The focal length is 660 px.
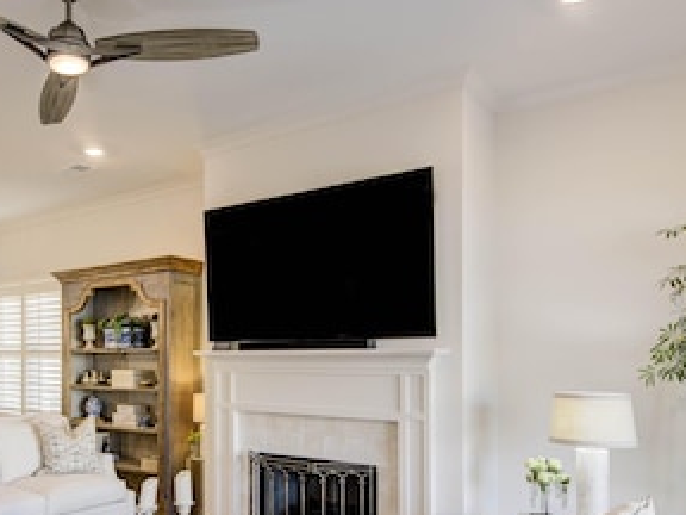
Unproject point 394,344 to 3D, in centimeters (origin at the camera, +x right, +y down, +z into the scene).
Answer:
(27, 52, 395)

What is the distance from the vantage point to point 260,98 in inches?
156

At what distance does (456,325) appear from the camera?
3777mm

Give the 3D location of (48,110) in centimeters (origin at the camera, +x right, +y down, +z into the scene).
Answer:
(-135, -67, 294)

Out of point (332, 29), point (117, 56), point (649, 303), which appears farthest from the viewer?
point (649, 303)

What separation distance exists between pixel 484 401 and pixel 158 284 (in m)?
2.70

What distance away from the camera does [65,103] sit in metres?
2.90

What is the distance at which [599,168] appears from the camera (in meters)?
4.06

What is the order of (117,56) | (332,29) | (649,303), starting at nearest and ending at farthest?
(117,56), (332,29), (649,303)

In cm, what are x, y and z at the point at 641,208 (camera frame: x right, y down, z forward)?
(150, -21, 393)

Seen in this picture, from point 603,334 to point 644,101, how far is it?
4.04ft

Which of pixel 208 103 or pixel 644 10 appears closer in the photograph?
pixel 644 10

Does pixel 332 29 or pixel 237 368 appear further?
pixel 237 368

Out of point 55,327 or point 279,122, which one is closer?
point 279,122

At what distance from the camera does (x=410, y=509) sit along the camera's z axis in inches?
146

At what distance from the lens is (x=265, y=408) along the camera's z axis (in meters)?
4.23

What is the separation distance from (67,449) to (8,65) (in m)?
2.73

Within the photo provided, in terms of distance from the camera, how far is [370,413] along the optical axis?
12.8 ft

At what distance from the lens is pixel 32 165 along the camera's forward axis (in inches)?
192

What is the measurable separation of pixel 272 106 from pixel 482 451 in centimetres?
235

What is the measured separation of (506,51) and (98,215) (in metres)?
4.04

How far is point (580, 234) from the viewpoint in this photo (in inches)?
160

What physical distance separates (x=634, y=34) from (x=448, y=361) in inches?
68.5
